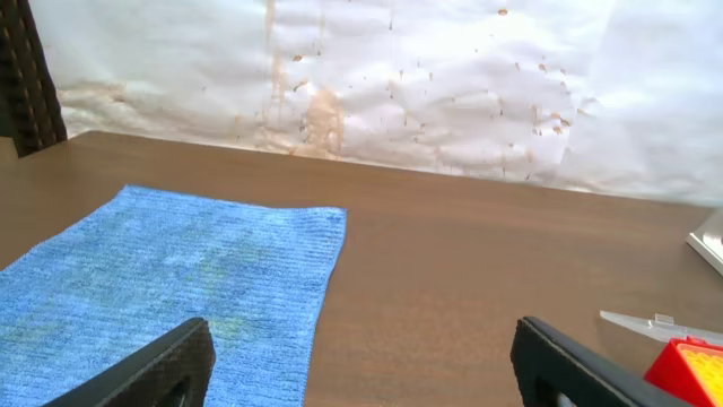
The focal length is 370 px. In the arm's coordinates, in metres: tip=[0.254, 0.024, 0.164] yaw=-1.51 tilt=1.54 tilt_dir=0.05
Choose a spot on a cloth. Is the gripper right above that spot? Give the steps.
Cloth: at (172, 258)
Going straight down, the gripper lands: below the image
Offset right in the image ~ -0.183 m
Offset up in the image ~ 0.219 m
Image right, in the arm's axes = (cos(yaw), sin(yaw)) = (cos(-1.51), sin(-1.51)) = (0.061, -0.998)
Image up, in the arm's axes = (-sin(yaw), cos(yaw)) = (0.998, 0.061)
Move = offset right * image right + offset up * image up = -0.183 * (0.061, -0.998) + 0.219 * (0.998, 0.061) = (0.207, 0.196) m
New position = tip + move = (0.254, 0.024) + (0.207, 0.196) = (0.461, 0.220) m
Length of the move = sqrt(0.207**2 + 0.196**2) = 0.285 m
Lined up (within 0.02 m)? 0.285 >= 0.02, so no
